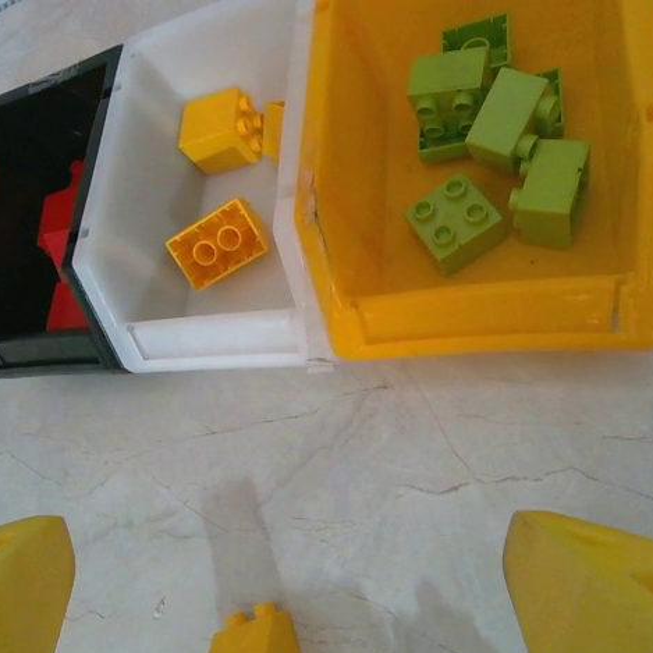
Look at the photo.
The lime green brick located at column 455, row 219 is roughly 3 centimetres across.
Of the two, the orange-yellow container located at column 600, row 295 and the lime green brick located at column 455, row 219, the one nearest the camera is the orange-yellow container.
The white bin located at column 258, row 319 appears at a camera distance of 24 centimetres.
